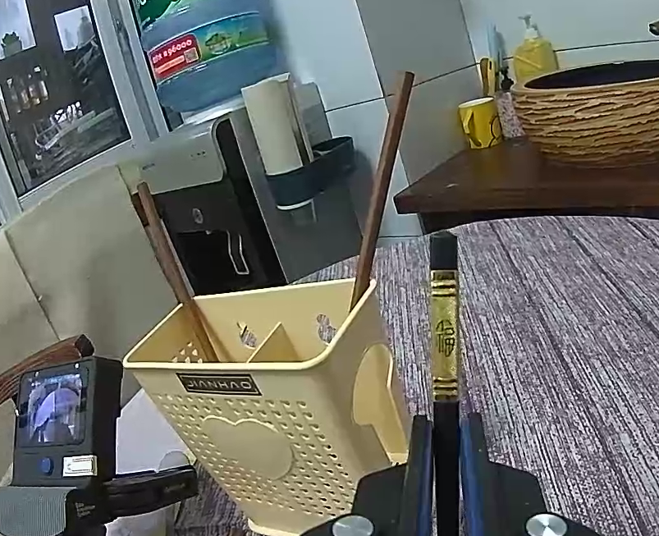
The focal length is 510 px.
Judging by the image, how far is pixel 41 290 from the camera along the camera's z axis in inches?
36.60

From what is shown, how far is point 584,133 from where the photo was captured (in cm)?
68.3

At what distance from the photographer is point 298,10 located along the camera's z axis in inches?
37.32

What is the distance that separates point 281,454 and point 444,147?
936mm

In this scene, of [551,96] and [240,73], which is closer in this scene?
[551,96]

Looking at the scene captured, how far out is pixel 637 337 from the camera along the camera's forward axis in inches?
13.74

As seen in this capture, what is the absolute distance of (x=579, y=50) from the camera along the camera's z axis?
97.3 cm

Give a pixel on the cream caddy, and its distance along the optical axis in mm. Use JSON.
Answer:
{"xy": [272, 394], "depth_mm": 219}

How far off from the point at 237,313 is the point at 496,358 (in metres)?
0.221

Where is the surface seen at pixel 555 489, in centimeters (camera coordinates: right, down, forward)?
(13.2, 13.5, 26.1)

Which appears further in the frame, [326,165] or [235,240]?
[235,240]

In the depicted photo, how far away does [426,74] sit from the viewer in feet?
3.335

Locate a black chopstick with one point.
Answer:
(445,345)

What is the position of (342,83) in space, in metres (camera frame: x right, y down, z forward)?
(0.014, -0.370, 0.972)

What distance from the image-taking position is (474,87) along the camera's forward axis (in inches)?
45.24

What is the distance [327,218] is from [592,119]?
0.566m

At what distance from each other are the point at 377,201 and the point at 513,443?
19.3cm

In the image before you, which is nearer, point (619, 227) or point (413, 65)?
point (619, 227)

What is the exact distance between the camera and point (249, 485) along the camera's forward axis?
294mm
